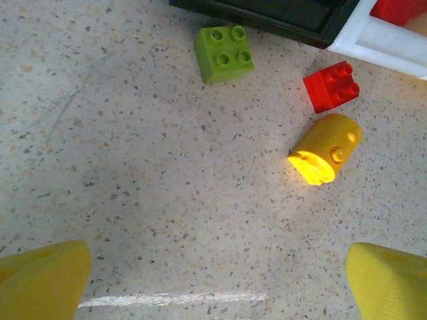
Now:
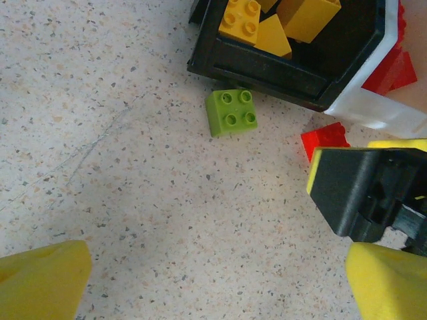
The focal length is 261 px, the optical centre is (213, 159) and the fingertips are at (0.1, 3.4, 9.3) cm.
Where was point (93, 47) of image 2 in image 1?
out of view
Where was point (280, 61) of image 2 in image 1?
out of view
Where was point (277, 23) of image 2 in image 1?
out of view
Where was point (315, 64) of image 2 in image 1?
out of view
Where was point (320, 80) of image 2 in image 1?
[322, 7]
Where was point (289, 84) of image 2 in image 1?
[286, 15]
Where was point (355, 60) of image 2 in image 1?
out of view
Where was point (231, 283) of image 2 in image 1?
[236, 240]
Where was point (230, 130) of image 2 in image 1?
[223, 72]
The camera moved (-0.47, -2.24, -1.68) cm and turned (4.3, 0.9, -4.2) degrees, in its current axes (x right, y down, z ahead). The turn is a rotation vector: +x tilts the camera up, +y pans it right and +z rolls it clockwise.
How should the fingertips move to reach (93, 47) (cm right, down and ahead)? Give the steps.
Match in image 1: out of view, so can't triangulate
Depth by eye ≈ 18.0 cm
Right of the camera ≈ -8.4 cm
Down from the camera ≈ -7.9 cm
From the fingertips = (right, down, depth) − fingertips = (-8.4, -7.9, 18.0) − (0.1, 3.4, 9.3) = (-8.5, -11.3, 8.7) cm
Would closing now pinch that exact spot? no
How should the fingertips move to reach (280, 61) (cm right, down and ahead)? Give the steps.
Match in image 1: out of view, so can't triangulate
Depth by eye ≈ 18.3 cm
Right of the camera = (x − centre x) × depth ÷ focal length = (280 − 213) × 18.3 ÷ 261 = 4.7 cm
Down from the camera = (y − centre y) × depth ÷ focal length = (61 − 159) × 18.3 ÷ 261 = -6.9 cm
From the fingertips = (right, down, depth) − fingertips = (4.7, -6.9, 18.3) − (0.1, 3.4, 9.3) = (4.6, -10.3, 9.0) cm
Would closing now pinch that exact spot? no
